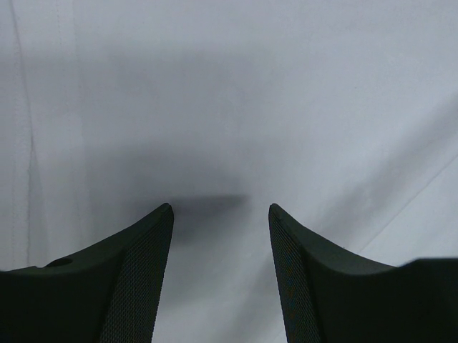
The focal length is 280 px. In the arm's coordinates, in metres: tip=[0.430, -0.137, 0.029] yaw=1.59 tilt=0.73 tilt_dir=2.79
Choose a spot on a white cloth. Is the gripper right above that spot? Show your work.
White cloth: at (222, 110)
Going straight down, the gripper lands at: (213, 203)
Error right in the picture ≈ 0.005 m
Error up in the picture ≈ 0.052 m
Picture right, in the arm's axes = (cos(yaw), sin(yaw)) = (cos(1.59), sin(1.59)) = (-0.019, 1.000)
Picture up, in the arm's axes = (-sin(yaw), cos(yaw)) = (-1.000, -0.019)
Move = error right · picture right + error up · picture up = 0.005 · (-0.019, 1.000) + 0.052 · (-1.000, -0.019) = (-0.052, 0.004) m
New position = tip + move = (0.430, -0.137) + (-0.052, 0.004) = (0.378, -0.133) m
Distance to move = √((-0.052)² + 0.004²) = 0.052 m
Lined up (within 0.02 m)? 0.052 ≥ 0.02, so no
